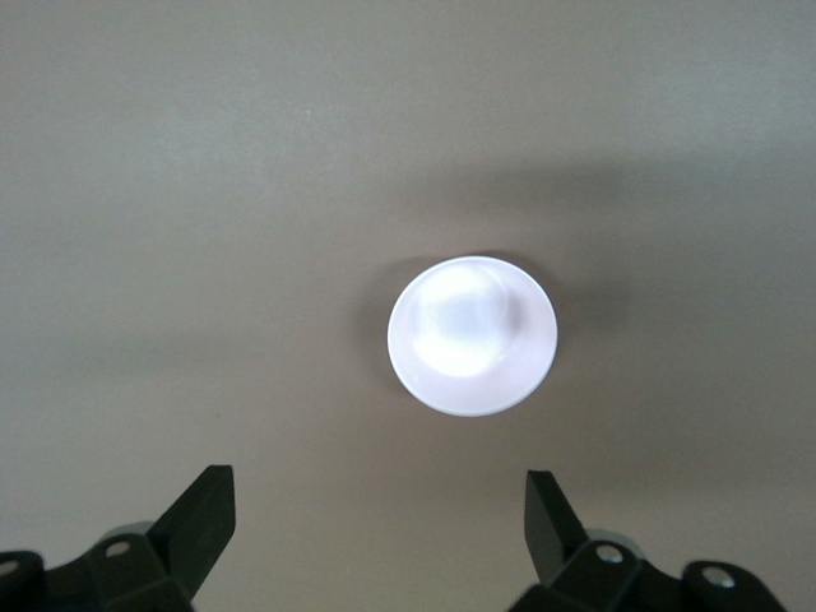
(1) To point the jaws dead-on at the white bowl at <472, 325>, how much should they move horizontally and vertically in the tool frame in metres? No need to be exact. Answer in JSON. Use signs: + is left and up.
Solution: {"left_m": -0.06, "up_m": 0.03}
(2) How far does the hand need to go straight ahead to be even with the white bowl at <472, 325> in metres? No need to be exact. Answer in JSON.
Solution: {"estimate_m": 0.23}
